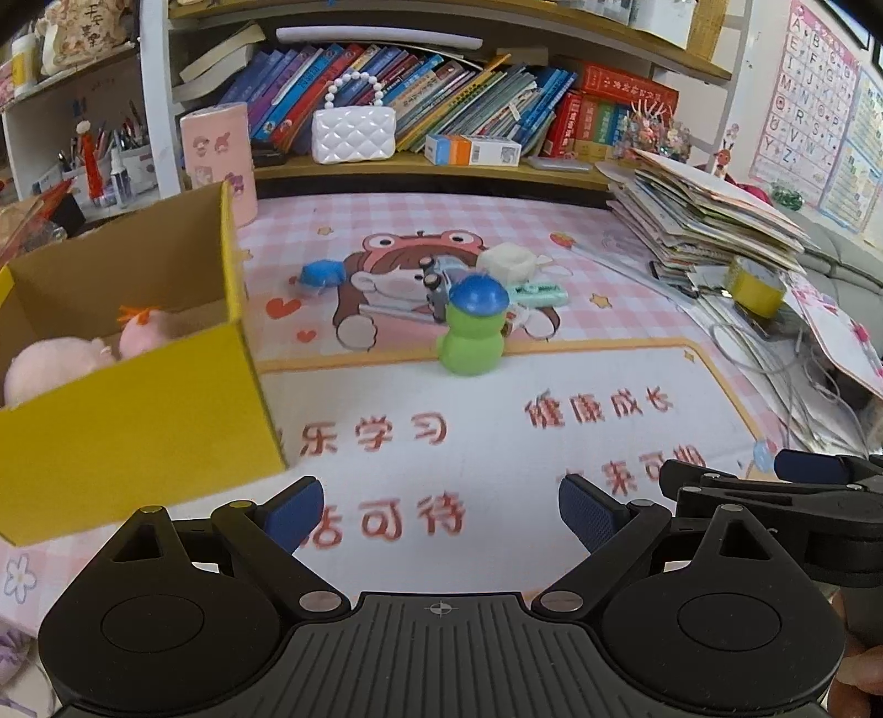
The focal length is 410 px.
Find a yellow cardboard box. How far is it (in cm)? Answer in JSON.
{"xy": [170, 425], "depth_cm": 17.4}
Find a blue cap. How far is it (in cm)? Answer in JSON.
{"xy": [479, 295], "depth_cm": 27.4}
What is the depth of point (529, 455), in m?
0.275
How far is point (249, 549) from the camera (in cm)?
7.4
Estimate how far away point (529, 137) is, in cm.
61.9
